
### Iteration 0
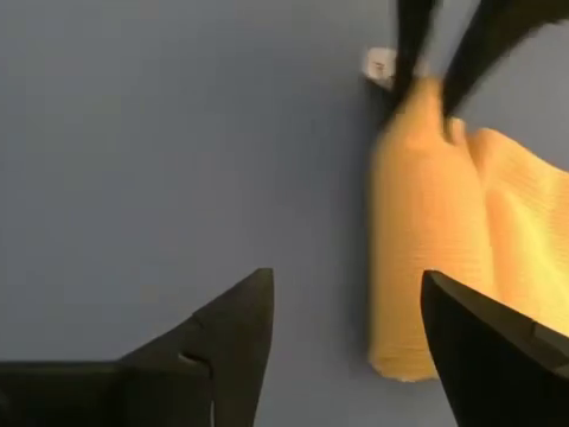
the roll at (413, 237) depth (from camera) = 156 millimeters
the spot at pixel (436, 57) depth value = 237 millimeters

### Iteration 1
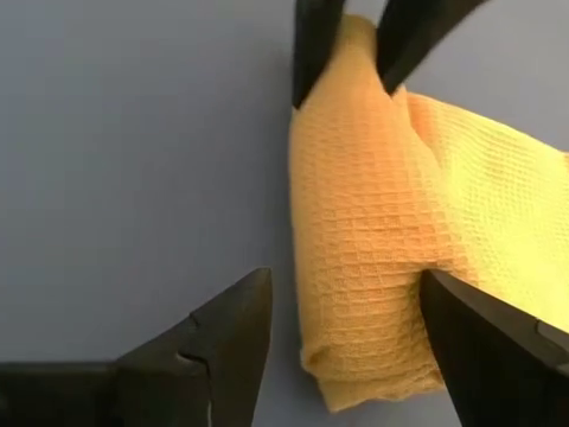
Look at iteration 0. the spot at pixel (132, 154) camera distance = 157 millimeters
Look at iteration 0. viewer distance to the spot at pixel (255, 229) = 161 millimeters

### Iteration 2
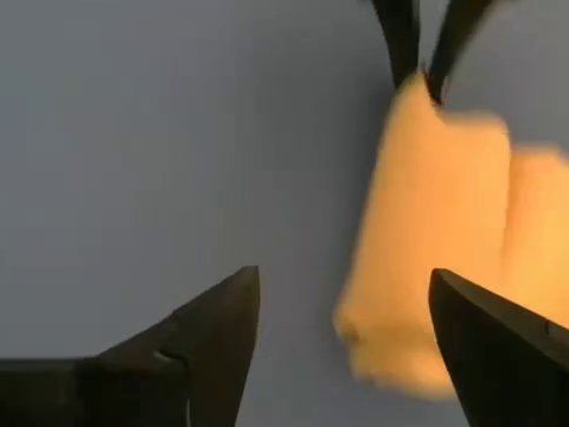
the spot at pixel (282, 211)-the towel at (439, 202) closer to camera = The towel at (439, 202)

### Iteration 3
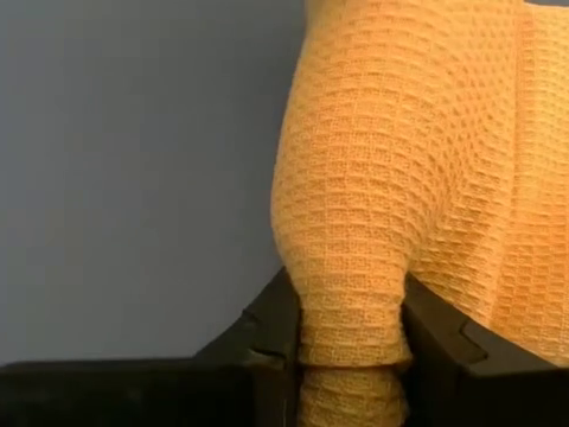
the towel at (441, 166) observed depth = 92 millimeters
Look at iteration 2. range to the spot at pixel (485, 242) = 177 millimeters
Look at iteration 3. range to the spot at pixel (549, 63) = 124 millimeters

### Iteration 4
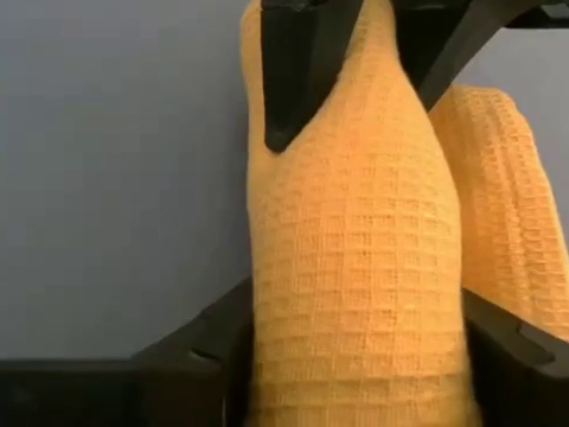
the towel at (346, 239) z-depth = 68 millimeters

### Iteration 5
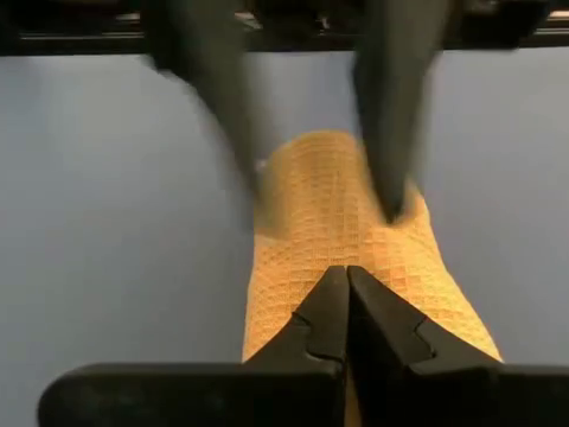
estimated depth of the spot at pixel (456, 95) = 248 millimeters
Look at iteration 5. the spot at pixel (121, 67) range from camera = 288 millimeters
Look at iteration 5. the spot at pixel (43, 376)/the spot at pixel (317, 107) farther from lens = The spot at pixel (317, 107)
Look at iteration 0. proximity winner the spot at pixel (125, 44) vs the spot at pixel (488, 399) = The spot at pixel (488, 399)
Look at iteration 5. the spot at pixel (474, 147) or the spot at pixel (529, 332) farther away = The spot at pixel (474, 147)
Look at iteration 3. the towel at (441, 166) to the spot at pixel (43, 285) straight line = 111 millimeters
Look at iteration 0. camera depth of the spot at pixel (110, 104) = 162 millimeters
